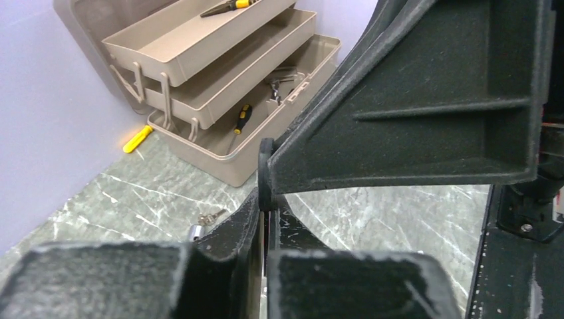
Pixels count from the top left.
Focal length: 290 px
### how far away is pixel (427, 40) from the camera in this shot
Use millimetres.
Somewhere near 87 millimetres.

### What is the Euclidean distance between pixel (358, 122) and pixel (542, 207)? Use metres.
Somewhere around 0.544 metres.

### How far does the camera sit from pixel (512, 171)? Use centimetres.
8.7 centimetres, roughly.

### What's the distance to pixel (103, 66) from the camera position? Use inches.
Estimated at 19.9 inches.

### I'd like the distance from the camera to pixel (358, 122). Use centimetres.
9.4 centimetres from the camera.

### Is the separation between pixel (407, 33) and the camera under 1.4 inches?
No

